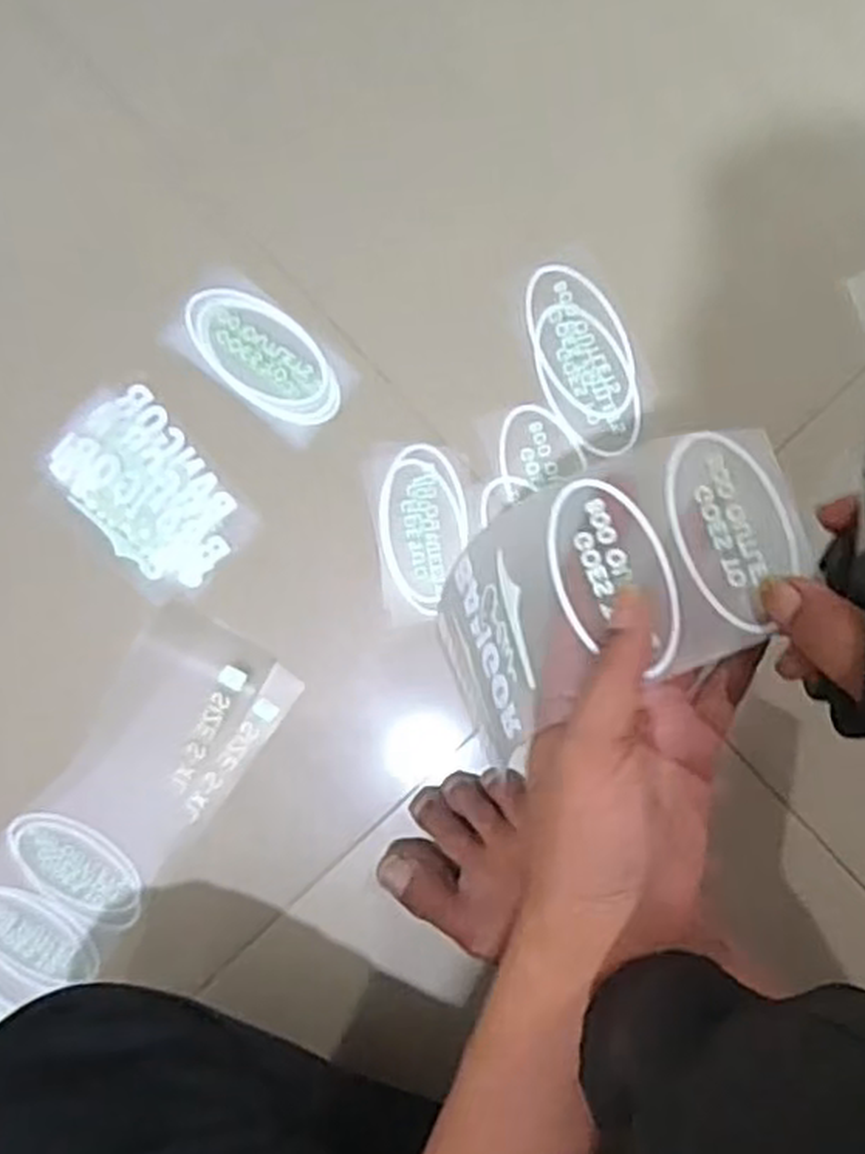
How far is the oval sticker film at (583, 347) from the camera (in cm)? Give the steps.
Endpoints: (560, 264), (608, 454)
Actual size ≈ 10.3 cm
Apparent size = √((608 - 560)² + (454 - 264)²) = 196 px
Focal length ≈ 960 px
Distance = focal length × actual size / apparent size = 960 × 10.3 / 196 = 50.4 cm
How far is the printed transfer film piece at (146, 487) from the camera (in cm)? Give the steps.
Endpoints: (81, 409), (212, 576)
Actual size ≈ 11.7 cm
Apparent size = √((212 - 81)² + (576 - 409)²) = 212 px
Distance = focal length × actual size / apparent size = 960 × 11.7 / 212 = 53.0 cm
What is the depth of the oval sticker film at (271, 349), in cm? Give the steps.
Endpoints: (185, 298), (337, 419)
Actual size ≈ 10.5 cm
Apparent size = √((337 - 185)² + (419 - 298)²) = 194 px
Distance = focal length × actual size / apparent size = 960 × 10.5 / 194 = 52.0 cm
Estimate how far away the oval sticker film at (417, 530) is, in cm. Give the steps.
Endpoints: (422, 443), (422, 619)
Actual size ≈ 9.6 cm
Apparent size = 619 - 443 = 176 px
Distance = focal length × actual size / apparent size = 960 × 9.6 / 176 = 52.4 cm
